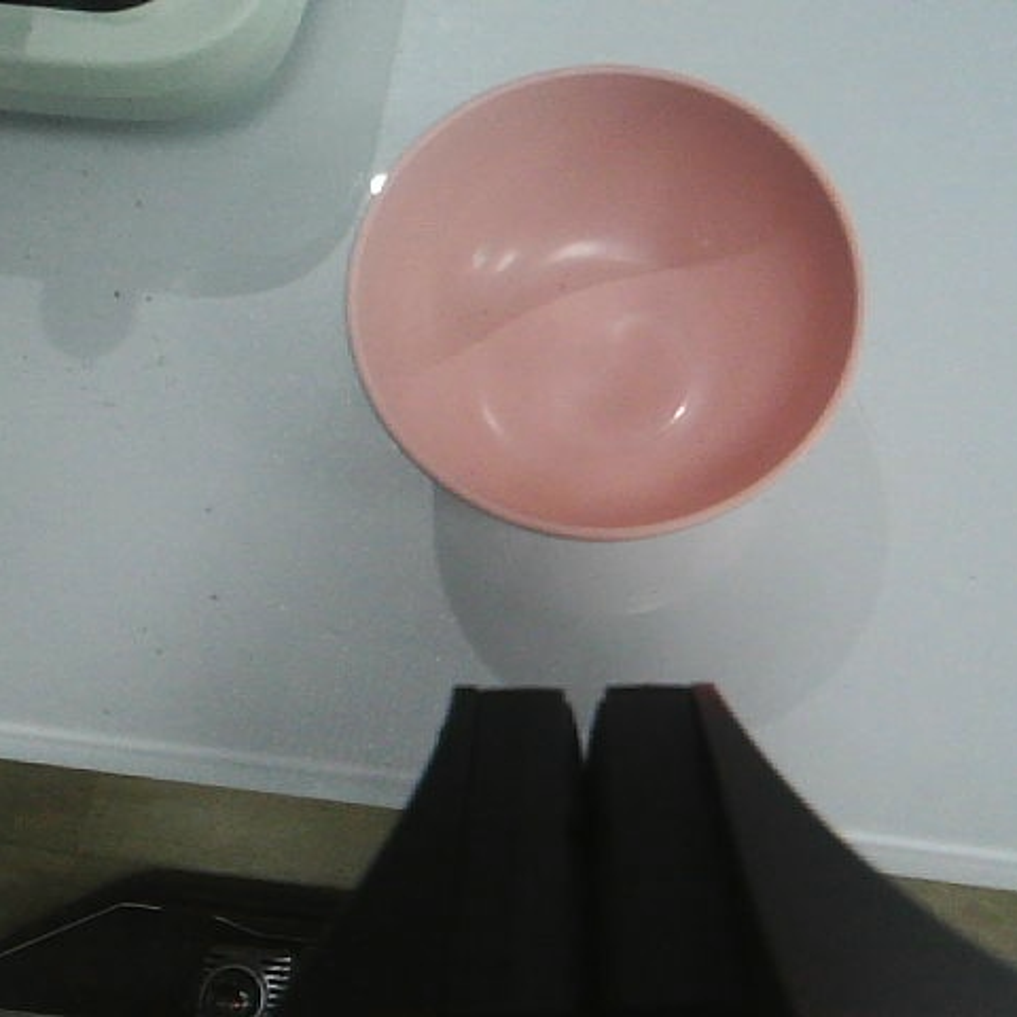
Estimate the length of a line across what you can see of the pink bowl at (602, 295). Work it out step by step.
Actual size ~ 13.4 cm
Opposite edges: (348, 302), (857, 302)
Apparent size = 857 - 348 = 509 px
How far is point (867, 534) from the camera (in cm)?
31.2
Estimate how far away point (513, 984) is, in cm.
7.0
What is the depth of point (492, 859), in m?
0.08
